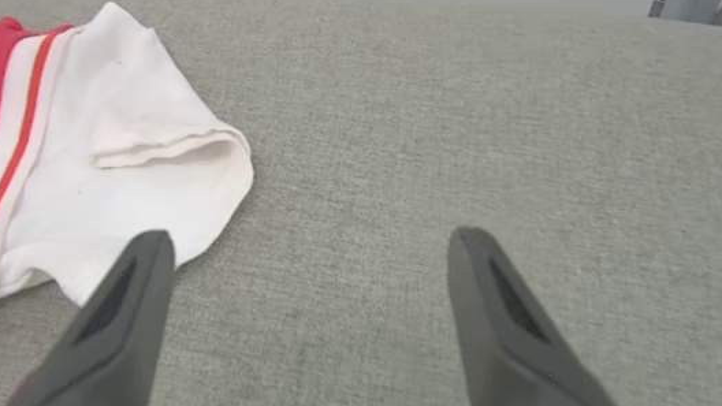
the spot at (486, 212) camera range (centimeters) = 24.1
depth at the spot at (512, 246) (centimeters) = 23.3
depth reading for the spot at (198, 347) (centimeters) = 19.9
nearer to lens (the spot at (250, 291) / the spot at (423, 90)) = spot at (250, 291)
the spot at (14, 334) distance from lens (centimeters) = 19.7
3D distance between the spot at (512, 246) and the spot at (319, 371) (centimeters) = 7.8
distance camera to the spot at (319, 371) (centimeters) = 19.8
